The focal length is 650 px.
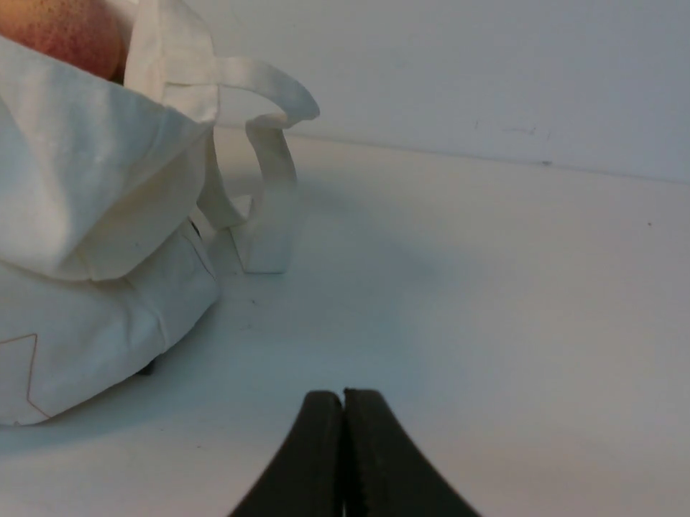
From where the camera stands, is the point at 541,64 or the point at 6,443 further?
the point at 541,64

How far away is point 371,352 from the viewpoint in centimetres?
35.0

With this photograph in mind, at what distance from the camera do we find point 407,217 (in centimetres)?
47.7

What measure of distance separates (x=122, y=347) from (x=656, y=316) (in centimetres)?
32.8

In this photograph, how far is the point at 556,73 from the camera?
53.9 centimetres

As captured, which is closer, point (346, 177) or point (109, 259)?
point (109, 259)

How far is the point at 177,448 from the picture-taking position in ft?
0.91

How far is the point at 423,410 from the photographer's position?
1.054 feet

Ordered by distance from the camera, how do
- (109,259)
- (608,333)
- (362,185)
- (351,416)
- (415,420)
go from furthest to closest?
(362,185), (608,333), (415,420), (109,259), (351,416)

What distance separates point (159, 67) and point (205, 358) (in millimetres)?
141

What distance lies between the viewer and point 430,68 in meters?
0.54

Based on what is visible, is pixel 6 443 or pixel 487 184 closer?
pixel 6 443

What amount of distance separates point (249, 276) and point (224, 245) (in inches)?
1.32

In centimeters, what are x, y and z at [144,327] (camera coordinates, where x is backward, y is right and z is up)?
(-27.5, -8.6, -2.9)

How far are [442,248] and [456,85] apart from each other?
0.17 metres

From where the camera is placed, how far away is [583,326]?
15.81 inches

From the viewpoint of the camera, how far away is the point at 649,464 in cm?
31.7

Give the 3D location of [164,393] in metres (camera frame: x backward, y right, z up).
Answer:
(-0.302, -0.085, -0.063)

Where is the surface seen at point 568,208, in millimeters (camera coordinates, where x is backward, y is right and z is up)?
(-528, 176, 40)

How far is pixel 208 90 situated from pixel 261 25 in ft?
0.90

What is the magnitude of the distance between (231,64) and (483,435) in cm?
21.0

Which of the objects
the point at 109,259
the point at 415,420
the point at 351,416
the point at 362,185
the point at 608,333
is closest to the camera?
the point at 351,416

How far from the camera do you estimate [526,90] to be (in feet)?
1.80
